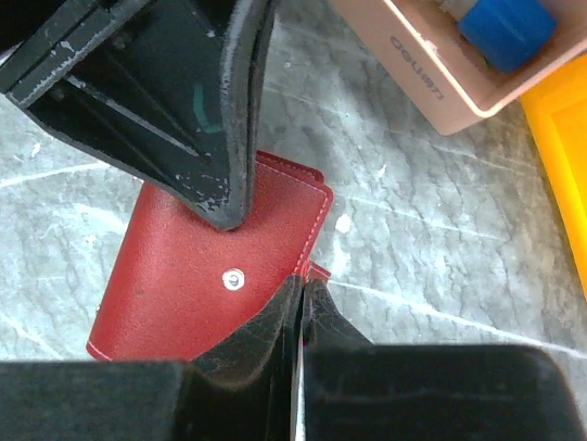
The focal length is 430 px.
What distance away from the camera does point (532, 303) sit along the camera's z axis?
19.7cm

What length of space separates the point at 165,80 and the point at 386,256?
122mm

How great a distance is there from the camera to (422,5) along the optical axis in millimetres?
189

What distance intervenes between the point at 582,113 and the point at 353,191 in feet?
0.311

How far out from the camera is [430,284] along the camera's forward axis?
7.75 inches

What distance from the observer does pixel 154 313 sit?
7.04 inches

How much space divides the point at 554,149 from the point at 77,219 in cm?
20.5

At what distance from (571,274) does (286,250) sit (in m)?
0.139

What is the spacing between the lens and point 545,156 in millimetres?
168

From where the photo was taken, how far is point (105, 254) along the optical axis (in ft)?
0.649

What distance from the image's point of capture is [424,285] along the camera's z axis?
0.197 meters

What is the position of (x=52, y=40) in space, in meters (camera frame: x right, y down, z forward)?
(-0.055, -0.041, 0.102)

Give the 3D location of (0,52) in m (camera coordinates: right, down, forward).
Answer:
(-0.070, -0.040, 0.108)

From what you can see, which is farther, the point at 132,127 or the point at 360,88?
the point at 360,88

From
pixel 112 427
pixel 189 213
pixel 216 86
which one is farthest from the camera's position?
pixel 189 213

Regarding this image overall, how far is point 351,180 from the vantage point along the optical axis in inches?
7.71

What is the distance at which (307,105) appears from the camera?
0.639 feet

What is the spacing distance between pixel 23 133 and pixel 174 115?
0.106m

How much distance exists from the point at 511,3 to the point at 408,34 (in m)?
0.049

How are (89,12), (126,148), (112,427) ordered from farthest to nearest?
(126,148), (89,12), (112,427)

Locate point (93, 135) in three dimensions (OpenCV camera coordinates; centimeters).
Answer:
(-6.1, -2.6, 13.5)

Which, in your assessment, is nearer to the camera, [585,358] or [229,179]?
[229,179]
